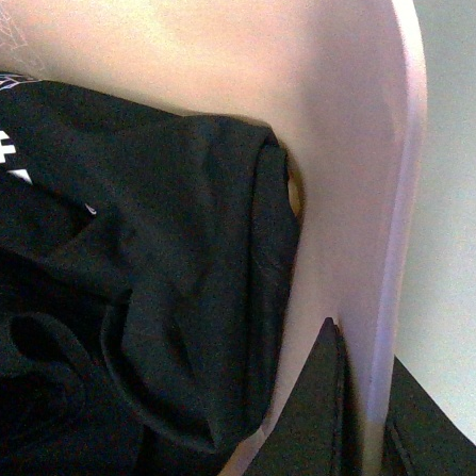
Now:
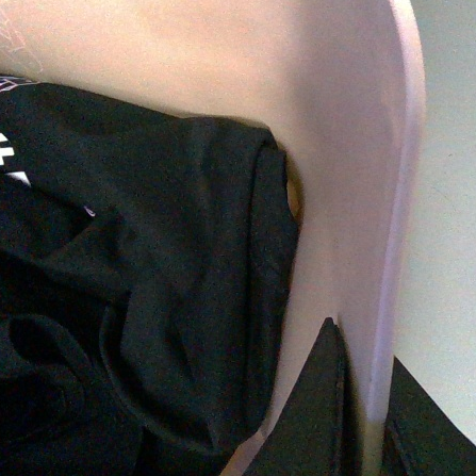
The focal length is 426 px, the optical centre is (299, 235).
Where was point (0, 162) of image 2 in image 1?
[2, 159]
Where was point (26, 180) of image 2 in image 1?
[27, 178]
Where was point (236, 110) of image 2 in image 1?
[237, 106]
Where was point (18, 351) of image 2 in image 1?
[17, 349]
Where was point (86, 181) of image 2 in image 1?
[86, 178]
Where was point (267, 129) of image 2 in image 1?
[269, 127]
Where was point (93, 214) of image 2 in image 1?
[94, 212]
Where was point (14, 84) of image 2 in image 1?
[15, 82]
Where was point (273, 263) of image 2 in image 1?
[273, 261]
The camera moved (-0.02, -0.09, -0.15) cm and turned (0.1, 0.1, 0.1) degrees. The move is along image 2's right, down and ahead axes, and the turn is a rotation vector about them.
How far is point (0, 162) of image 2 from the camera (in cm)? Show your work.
In image 1: (2, 159)
Lens distortion: small
Corrected for the turn = (2, 159) rotated by (-0.1, -0.1, -0.1) degrees = (1, 160)
Parallax in y = 160 - 162 = -2 px, too small to triangulate
Depth by eye ≈ 21.8 cm
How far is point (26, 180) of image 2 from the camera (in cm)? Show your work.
In image 1: (27, 178)
Lens distortion: small
Corrected for the turn = (27, 178) rotated by (-0.1, -0.1, -0.1) degrees = (26, 179)
Parallax in y = 179 - 180 = -1 px, too small to triangulate
Depth by eye ≈ 22.1 cm
